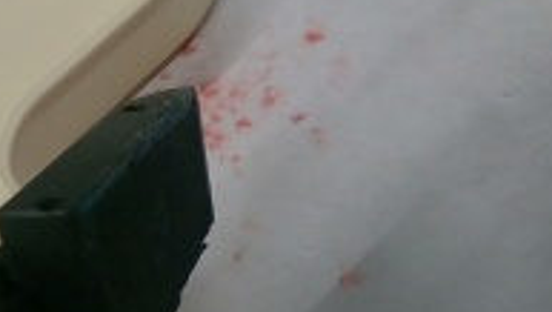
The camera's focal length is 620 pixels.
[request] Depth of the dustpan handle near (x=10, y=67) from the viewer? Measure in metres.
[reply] approx. 0.180 metres
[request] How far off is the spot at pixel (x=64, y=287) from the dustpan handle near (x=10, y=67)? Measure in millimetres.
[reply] approx. 117 millimetres
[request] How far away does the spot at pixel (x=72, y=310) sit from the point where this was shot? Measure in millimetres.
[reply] approx. 79 millimetres
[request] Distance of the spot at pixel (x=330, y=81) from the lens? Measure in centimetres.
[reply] approx. 14.0 centimetres
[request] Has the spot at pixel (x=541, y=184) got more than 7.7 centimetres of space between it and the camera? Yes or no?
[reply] yes
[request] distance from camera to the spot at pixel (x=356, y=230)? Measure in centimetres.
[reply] approx. 12.3 centimetres
